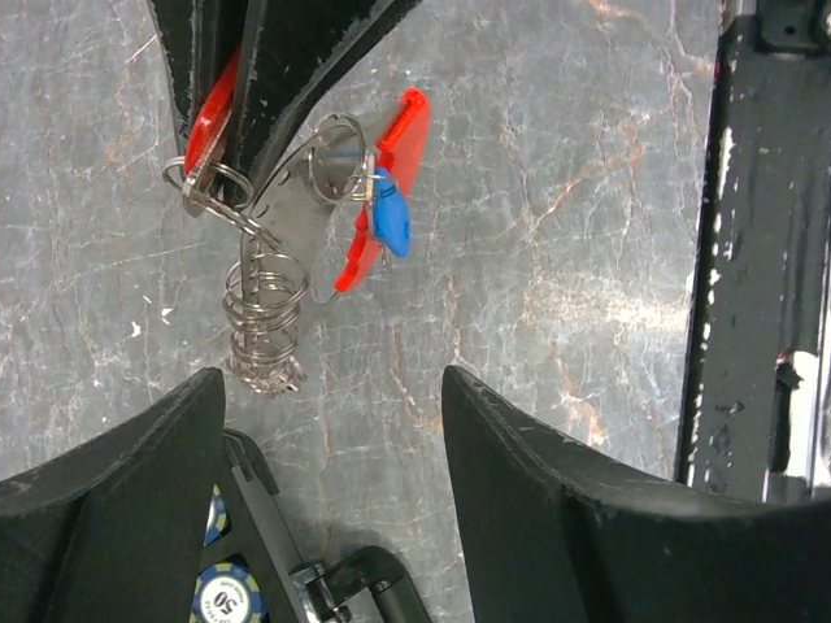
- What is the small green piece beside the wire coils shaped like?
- The small piece beside the coils is blue, not green, and has a rounded, slightly pointed shape.
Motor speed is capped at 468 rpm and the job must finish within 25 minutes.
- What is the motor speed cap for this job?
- 468 rpm
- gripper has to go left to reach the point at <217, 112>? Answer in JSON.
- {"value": true}
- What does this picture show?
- A metal object with wire coils and red and blue parts is seen above a grey, veined surface, with black cases nearby and dark gripper fingers at the bottom edge.
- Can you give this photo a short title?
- Coiled wire and bright plastic over a marbled surface.
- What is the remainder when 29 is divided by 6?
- 5
